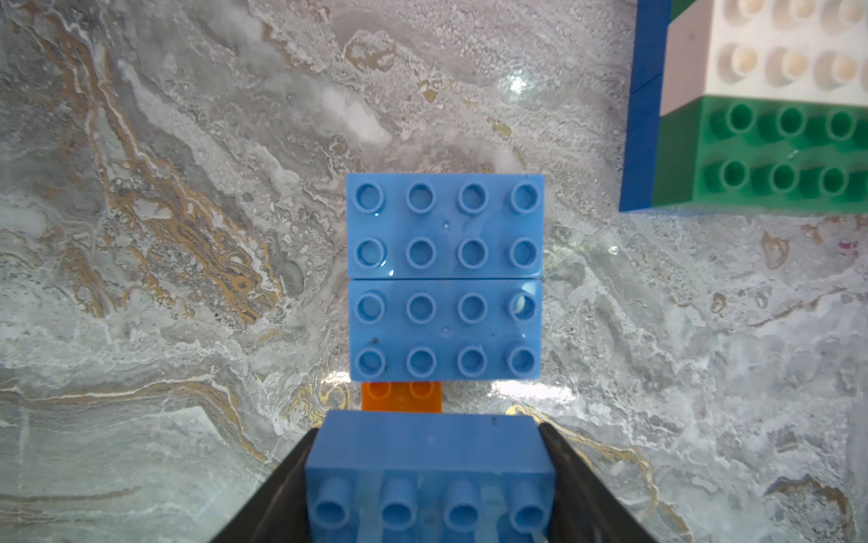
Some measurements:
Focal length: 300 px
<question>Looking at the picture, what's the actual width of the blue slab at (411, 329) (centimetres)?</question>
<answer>3.0</answer>
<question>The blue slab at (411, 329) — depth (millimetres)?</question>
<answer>96</answer>
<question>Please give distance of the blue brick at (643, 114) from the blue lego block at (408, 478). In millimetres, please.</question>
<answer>150</answer>
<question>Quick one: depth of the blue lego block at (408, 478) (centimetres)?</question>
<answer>7.1</answer>
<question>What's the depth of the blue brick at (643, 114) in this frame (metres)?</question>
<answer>0.125</answer>
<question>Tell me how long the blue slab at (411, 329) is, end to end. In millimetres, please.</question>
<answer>62</answer>
